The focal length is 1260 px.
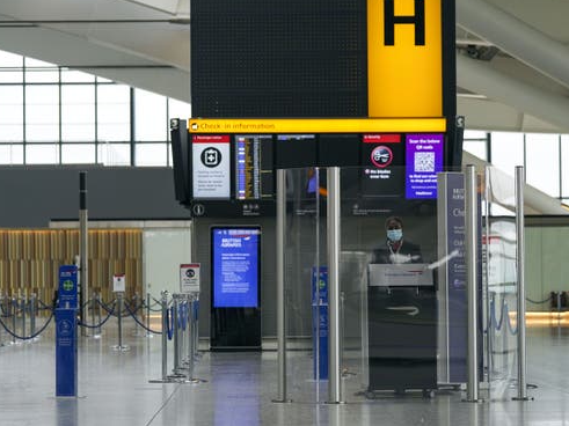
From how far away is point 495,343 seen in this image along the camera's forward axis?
12.7m

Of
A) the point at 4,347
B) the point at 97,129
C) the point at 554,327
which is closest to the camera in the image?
the point at 4,347

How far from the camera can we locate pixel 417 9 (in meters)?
20.1

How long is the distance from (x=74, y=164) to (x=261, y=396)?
98.5 feet

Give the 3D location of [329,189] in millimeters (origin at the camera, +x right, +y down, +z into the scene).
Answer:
(445, -234, 12409)

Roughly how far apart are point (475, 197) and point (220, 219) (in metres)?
9.20

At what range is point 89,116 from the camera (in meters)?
47.9

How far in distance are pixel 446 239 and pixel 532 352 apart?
8102mm

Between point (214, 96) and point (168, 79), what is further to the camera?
point (168, 79)

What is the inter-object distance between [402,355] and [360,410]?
103cm

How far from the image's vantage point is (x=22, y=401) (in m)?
12.9

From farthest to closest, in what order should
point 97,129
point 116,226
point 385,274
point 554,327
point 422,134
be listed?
1. point 97,129
2. point 116,226
3. point 554,327
4. point 422,134
5. point 385,274

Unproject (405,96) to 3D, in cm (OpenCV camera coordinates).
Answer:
(193, -186, 2013)

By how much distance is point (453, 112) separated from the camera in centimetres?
2003

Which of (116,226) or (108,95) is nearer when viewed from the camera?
(116,226)

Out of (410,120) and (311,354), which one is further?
(410,120)

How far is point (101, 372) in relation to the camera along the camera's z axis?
55.3 ft

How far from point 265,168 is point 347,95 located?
1760mm

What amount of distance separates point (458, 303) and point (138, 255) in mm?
26576

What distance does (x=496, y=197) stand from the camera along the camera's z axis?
12.9m

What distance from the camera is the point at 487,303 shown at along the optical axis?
12622mm

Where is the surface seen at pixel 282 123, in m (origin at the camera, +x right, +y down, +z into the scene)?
(-0.04, -1.42, 19.96)

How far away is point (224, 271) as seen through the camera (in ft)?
68.1
